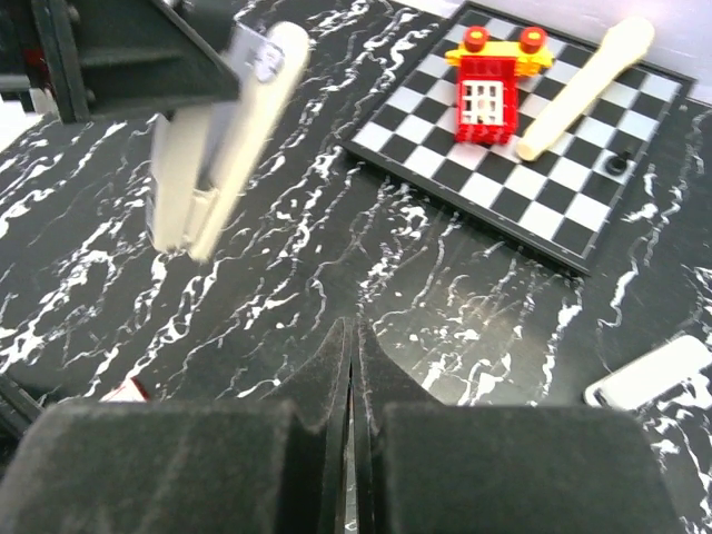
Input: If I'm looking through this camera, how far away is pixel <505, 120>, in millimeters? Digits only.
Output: 509
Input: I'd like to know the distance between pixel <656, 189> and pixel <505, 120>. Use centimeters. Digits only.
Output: 18.6
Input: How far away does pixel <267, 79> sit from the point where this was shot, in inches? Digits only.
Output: 9.3
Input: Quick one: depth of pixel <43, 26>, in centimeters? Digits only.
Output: 15.2
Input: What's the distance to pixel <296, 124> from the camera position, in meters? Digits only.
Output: 0.566
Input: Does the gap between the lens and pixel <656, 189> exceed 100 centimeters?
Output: nope
